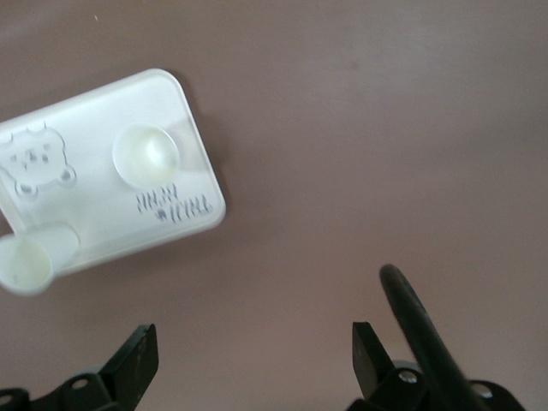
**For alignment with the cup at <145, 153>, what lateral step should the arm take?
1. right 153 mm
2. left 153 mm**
2

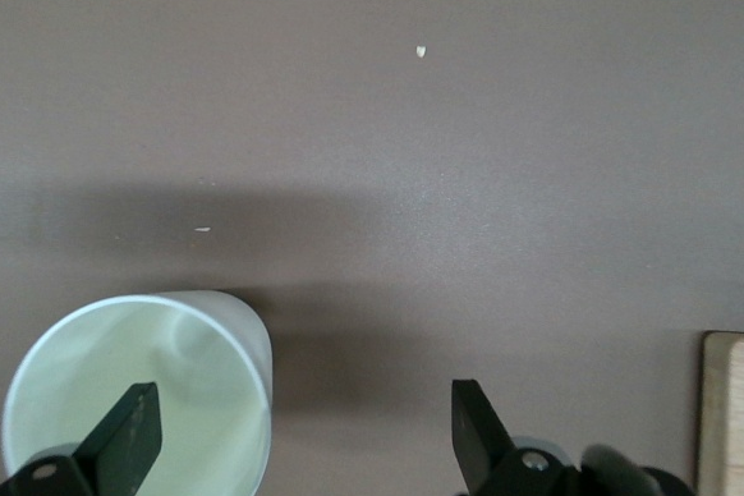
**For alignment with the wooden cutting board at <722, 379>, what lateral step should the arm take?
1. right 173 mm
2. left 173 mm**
1

